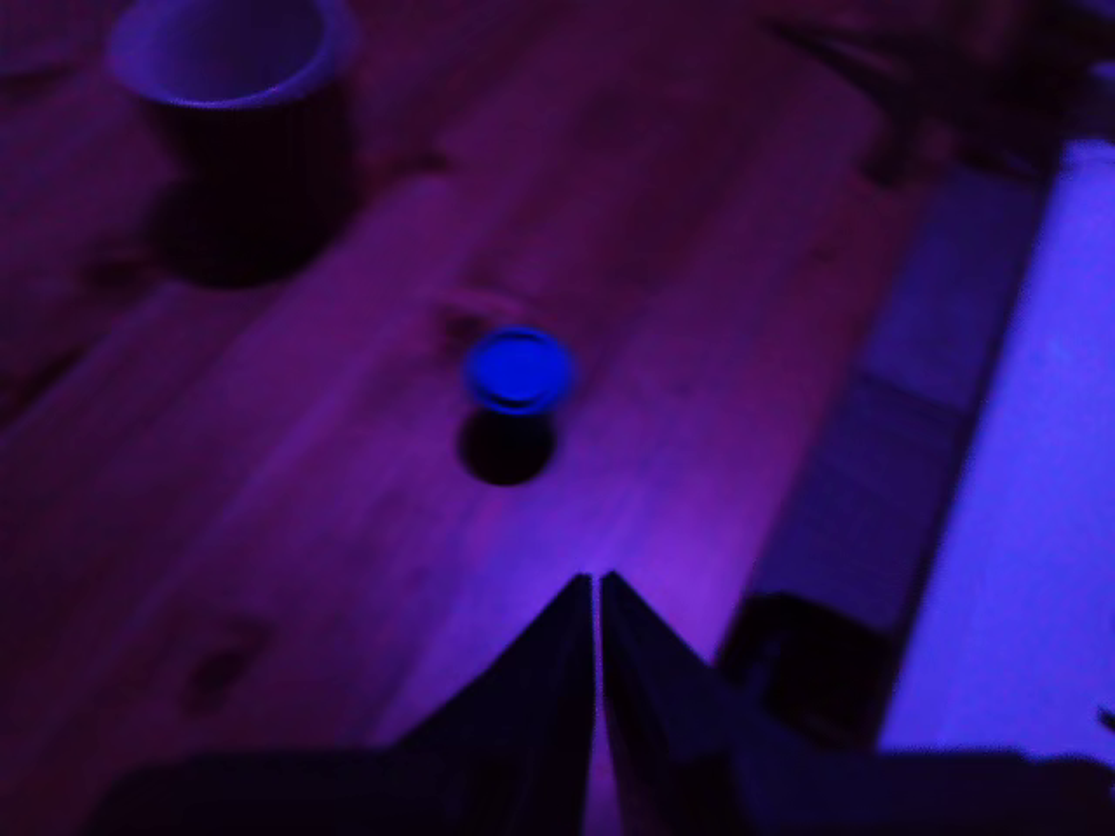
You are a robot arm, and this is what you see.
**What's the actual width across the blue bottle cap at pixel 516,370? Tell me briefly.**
3.7 cm wide.

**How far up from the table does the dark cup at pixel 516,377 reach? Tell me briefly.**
It's 4.0 cm tall.

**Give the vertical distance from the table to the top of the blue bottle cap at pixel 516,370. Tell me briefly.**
Its top is 4.0 cm up.

